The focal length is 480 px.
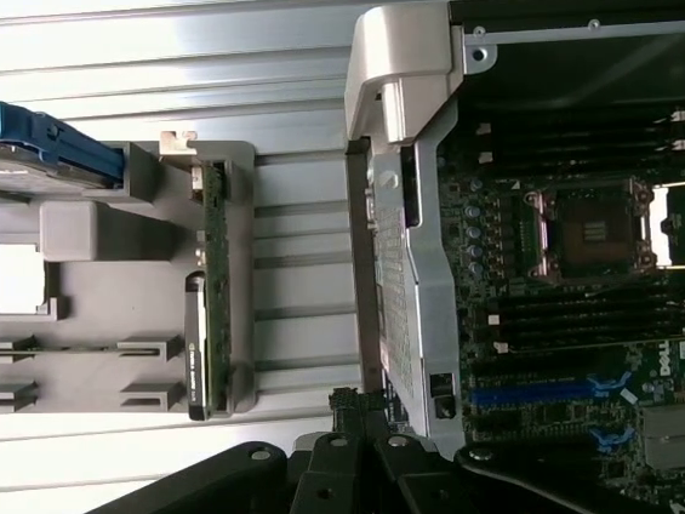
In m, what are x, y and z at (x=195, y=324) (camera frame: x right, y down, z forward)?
(-0.089, 0.041, 0.287)

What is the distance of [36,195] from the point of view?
355 mm

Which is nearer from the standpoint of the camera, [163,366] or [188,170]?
[188,170]

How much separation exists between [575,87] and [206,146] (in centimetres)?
26.3

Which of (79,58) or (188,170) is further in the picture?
(79,58)

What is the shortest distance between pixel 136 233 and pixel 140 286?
0.295ft

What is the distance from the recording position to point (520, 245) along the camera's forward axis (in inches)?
14.00

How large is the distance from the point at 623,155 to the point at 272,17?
0.285 meters

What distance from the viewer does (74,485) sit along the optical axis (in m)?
0.367

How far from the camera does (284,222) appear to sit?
369 millimetres

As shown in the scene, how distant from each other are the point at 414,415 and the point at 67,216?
7.48 inches

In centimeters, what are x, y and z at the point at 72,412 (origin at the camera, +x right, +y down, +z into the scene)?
(-20.8, 12.0, 35.8)

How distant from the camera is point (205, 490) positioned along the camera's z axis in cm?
8.5

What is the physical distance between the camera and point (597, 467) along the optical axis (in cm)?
35.9

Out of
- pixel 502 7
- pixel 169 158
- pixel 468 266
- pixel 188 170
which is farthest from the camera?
pixel 468 266

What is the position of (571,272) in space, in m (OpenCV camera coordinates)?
(0.170, 0.011, 0.357)

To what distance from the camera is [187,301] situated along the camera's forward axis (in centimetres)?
28.7

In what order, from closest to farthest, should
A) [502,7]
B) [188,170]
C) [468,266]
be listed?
1. [502,7]
2. [188,170]
3. [468,266]

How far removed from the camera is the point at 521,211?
0.356m

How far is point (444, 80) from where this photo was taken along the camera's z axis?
0.672 feet

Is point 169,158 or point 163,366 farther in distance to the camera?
point 163,366

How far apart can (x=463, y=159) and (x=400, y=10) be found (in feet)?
0.546

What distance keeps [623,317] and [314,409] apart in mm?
243
